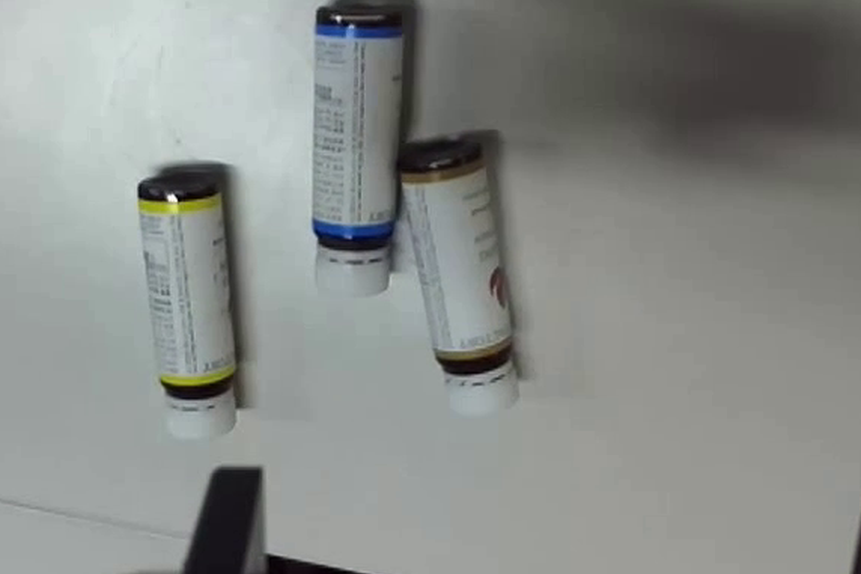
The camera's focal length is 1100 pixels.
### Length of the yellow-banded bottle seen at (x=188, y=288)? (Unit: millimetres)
About 80 millimetres.

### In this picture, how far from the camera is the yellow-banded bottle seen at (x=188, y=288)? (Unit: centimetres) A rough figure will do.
About 32 centimetres.

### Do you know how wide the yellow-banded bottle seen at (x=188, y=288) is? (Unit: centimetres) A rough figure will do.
About 2 centimetres.

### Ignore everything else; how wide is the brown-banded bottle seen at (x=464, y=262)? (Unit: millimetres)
About 25 millimetres.

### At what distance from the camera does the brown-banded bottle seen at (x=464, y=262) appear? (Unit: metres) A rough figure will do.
About 0.31 metres.

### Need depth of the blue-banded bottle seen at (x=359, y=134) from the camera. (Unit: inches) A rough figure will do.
About 12 inches.

